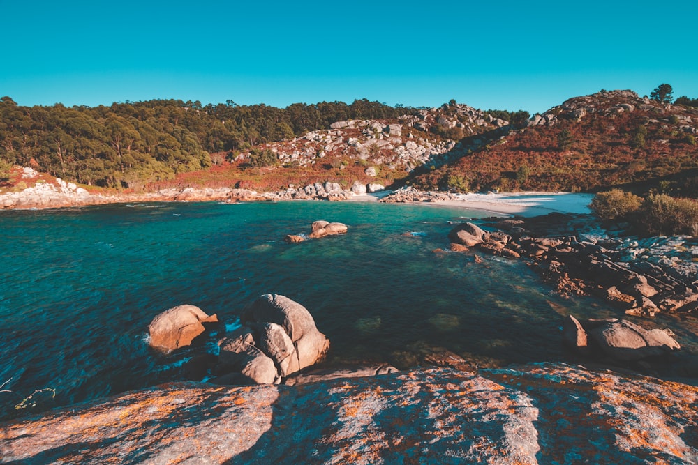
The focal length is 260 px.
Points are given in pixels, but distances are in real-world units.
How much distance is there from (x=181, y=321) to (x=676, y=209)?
109 feet

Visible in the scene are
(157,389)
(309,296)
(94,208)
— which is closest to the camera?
(157,389)

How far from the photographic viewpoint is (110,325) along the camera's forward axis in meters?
12.8

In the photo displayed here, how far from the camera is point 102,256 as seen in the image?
22.9 metres

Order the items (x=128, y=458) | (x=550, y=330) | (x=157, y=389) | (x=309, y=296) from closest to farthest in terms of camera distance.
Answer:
(x=128, y=458)
(x=157, y=389)
(x=550, y=330)
(x=309, y=296)

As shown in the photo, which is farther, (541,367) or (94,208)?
(94,208)

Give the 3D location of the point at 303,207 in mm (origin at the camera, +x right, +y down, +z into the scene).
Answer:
(-9832, -5488, 56562)

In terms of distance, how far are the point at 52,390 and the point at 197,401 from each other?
8.17m

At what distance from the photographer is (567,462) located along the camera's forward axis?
3.52 m

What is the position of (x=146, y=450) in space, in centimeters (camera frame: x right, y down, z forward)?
(-286, 308, 367)

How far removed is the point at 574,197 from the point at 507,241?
31877 millimetres

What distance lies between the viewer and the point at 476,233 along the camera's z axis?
26875 mm

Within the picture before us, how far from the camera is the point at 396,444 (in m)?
4.05

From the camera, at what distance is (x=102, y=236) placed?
29.4 meters

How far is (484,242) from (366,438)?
84.8ft

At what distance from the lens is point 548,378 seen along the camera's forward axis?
6.68 meters

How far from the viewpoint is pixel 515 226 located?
3139 centimetres

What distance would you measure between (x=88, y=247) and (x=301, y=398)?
30939 mm

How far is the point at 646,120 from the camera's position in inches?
2916

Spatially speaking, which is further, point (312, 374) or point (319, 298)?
point (319, 298)

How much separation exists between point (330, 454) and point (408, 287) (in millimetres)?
13930

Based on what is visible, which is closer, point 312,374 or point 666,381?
point 666,381

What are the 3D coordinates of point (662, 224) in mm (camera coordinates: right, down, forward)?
(23679, -579, 19547)
